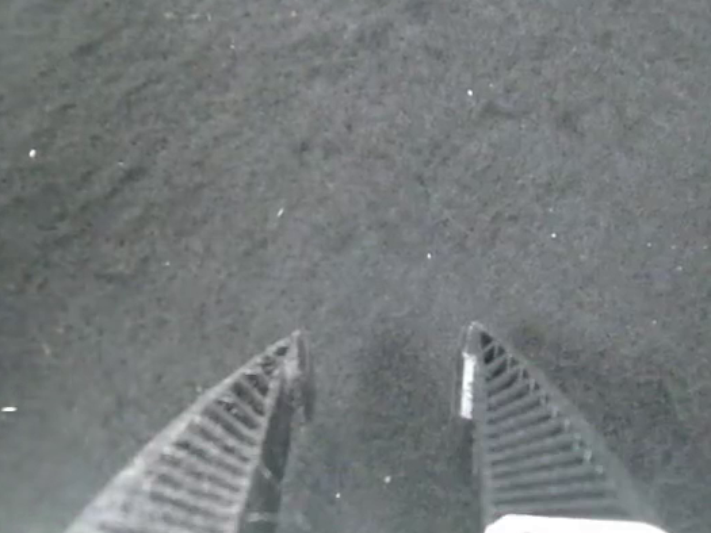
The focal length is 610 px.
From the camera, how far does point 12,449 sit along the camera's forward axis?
14.4 centimetres

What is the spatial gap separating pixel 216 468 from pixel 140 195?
8.1 centimetres

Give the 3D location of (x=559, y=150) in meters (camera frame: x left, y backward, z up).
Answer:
(-0.049, -0.148, 0.028)

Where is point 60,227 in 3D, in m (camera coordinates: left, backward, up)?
(0.070, -0.149, 0.009)

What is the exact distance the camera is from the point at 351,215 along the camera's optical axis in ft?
0.483

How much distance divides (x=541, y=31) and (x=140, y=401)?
0.429 ft

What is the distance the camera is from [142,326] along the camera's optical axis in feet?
0.481

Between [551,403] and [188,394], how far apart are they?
0.273 feet

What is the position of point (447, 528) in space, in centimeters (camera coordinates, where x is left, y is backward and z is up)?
(-2.1, -14.0, -6.0)

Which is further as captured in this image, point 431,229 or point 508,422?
point 431,229

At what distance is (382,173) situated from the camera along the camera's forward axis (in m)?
0.148

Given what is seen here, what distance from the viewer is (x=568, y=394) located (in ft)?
0.469

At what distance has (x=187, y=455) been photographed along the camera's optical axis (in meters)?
0.093

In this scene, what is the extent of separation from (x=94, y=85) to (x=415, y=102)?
0.078m

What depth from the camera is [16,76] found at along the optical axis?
152 millimetres

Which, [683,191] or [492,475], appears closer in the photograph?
[492,475]

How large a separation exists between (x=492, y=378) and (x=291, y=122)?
77 mm

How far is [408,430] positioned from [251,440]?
5.4 centimetres

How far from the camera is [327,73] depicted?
0.493 feet

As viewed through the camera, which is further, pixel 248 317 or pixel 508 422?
pixel 248 317

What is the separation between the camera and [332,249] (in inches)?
5.77
